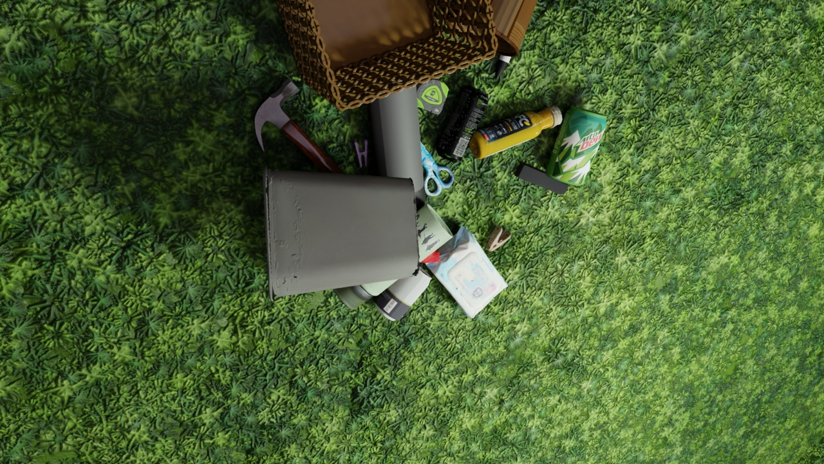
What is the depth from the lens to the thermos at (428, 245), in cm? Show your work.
Edge pixels: (346, 305), (440, 217)
Actual size parallel to the image plane: about 23.3 cm
Size in pixels = sqrt((440 - 346)^2 + (305 - 217)^2) = 129 px
Focal length: about 590 px
Depth = focal length * actual size / size in pixels = 590 * 23.3 / 129 = 106.6 cm
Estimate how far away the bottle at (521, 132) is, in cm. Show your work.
Edge pixels: (469, 148), (561, 112)
Actual size parallel to the image plane: about 18.9 cm
Size in pixels = sqrt((561 - 469)^2 + (148 - 112)^2) = 99 px
Depth = focal length * actual size / size in pixels = 590 * 18.9 / 99 = 112.6 cm
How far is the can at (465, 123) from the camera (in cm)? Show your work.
Edge pixels: (478, 89), (445, 158)
Actual size parallel to the image plane: about 14.1 cm
Size in pixels = sqrt((478 - 445)^2 + (158 - 89)^2) = 76 px
Depth = focal length * actual size / size in pixels = 590 * 14.1 / 76 = 109.5 cm
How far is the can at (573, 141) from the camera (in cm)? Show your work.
Edge pixels: (589, 111), (563, 182)
Actual size parallel to the image plane: about 15.3 cm
Size in pixels = sqrt((589 - 563)^2 + (182 - 111)^2) = 76 px
Depth = focal length * actual size / size in pixels = 590 * 15.3 / 76 = 118.8 cm
